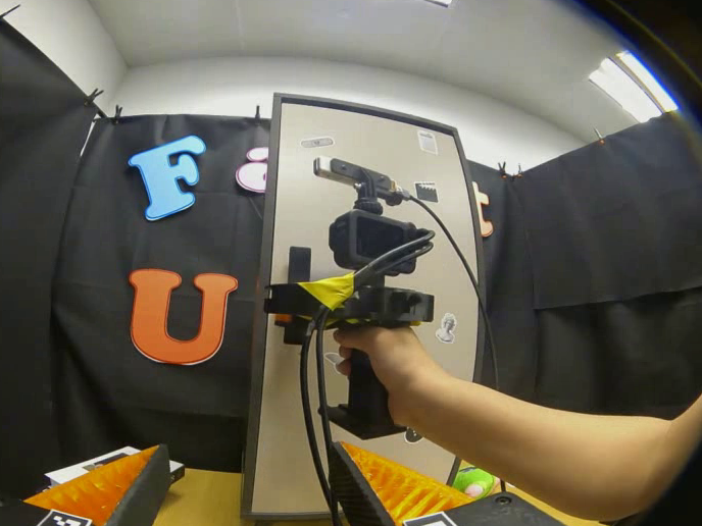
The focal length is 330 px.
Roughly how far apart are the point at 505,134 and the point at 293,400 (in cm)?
178.5

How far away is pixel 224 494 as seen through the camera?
0.527 meters

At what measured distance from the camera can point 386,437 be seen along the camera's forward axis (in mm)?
428

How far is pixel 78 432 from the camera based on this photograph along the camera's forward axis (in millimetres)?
541

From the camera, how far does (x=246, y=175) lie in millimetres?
1003

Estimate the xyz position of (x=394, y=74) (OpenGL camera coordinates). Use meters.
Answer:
(0.309, 1.117, -1.457)

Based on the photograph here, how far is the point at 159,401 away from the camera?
66.0cm

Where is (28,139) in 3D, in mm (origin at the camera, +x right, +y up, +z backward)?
(-846, 467, -520)

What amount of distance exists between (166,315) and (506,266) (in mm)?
1150

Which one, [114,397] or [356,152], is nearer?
[356,152]

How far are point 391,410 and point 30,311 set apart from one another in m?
0.881

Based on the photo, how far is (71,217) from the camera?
0.710 metres

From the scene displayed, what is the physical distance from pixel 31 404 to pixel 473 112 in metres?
2.254

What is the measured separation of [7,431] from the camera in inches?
13.65

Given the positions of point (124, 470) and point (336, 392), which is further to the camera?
point (336, 392)

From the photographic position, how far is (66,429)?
52.9cm

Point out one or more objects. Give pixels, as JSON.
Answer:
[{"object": "tall cabinet door", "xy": [314, 425]}]

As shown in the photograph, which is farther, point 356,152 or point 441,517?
point 356,152
